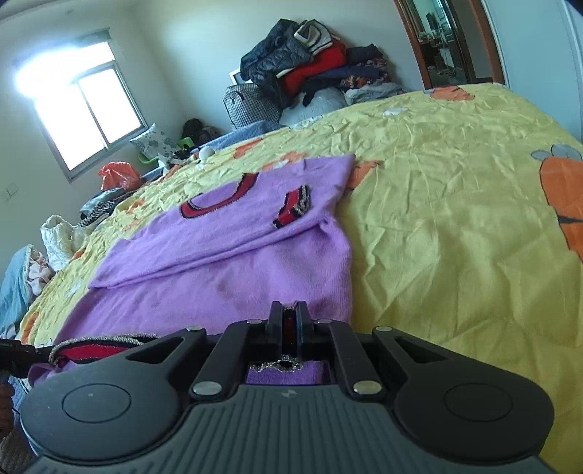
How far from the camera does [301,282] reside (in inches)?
8.14

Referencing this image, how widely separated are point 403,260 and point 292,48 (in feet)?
6.683

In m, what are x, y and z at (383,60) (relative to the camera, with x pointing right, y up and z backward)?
(0.760, 1.464, -1.713)

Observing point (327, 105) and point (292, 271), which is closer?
point (292, 271)

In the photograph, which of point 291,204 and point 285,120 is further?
point 285,120

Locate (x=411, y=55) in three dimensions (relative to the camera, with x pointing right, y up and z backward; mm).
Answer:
(1030, 1586, -1709)

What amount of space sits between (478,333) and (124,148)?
9.835 feet

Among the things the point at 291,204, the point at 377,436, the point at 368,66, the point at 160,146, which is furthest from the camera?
the point at 160,146

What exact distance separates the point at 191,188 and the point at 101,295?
1.180 ft

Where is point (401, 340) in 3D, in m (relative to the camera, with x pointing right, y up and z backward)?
(0.036, -0.031, -0.079)

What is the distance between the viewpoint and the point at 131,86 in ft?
7.576

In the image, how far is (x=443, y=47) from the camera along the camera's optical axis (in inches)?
107.37

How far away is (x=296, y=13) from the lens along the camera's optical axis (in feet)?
5.869

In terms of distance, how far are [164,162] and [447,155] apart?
1.125 meters

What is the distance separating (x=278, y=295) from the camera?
20.9 centimetres

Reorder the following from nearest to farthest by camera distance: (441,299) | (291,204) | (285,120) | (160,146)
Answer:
(441,299), (291,204), (285,120), (160,146)

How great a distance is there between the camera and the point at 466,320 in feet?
0.407

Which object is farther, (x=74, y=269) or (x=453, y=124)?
(x=74, y=269)

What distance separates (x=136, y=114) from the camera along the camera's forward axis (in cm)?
240.4

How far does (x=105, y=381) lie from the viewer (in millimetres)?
47

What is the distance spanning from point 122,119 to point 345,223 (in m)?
2.999

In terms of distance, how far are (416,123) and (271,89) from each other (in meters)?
1.780

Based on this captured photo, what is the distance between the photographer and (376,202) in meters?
0.257
